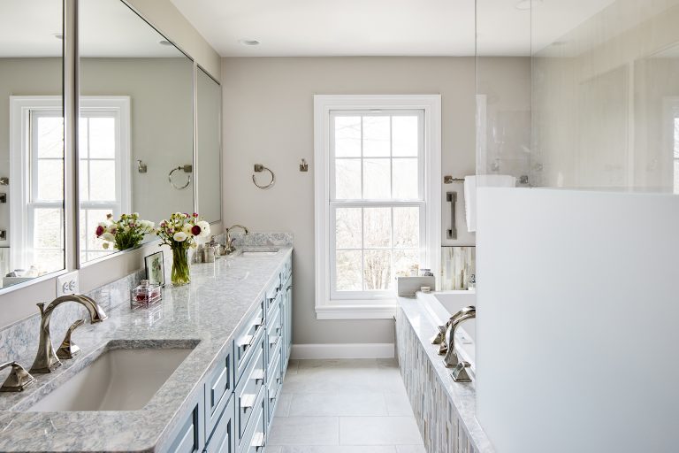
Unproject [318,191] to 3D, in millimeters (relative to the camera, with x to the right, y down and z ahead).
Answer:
(-169, -284, 3951)

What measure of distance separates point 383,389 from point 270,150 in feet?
6.72

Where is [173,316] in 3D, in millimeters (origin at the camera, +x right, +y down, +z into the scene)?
(-634, 343, 1856)

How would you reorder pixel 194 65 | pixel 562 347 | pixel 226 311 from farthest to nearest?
1. pixel 194 65
2. pixel 226 311
3. pixel 562 347

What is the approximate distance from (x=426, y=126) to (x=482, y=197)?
105 inches

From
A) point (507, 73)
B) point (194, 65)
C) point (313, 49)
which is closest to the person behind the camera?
point (507, 73)

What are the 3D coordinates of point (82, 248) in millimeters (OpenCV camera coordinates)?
(-991, 84, 1874)

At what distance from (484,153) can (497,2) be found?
391 millimetres

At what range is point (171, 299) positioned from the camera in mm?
2162

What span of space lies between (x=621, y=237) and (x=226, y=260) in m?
2.86

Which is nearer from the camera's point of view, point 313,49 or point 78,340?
point 78,340

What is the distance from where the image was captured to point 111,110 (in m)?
2.05

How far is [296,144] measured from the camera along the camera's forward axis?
13.0ft

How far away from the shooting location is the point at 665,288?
633 mm

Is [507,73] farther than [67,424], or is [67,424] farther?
[507,73]

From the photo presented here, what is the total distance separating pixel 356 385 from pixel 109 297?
201cm

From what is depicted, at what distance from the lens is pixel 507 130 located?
124 cm

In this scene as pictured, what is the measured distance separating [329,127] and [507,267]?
2.95 m

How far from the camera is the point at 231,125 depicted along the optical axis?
3953 mm

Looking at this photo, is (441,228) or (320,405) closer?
(320,405)

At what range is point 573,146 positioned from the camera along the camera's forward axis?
0.93 m

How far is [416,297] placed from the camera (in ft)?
12.0

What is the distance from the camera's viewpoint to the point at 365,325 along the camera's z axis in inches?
159
